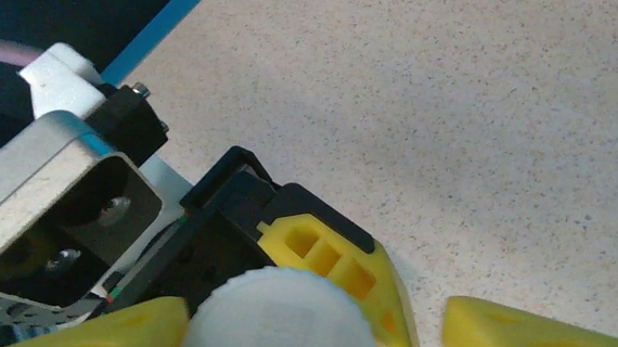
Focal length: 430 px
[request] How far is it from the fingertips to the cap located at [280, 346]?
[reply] 1.3 cm
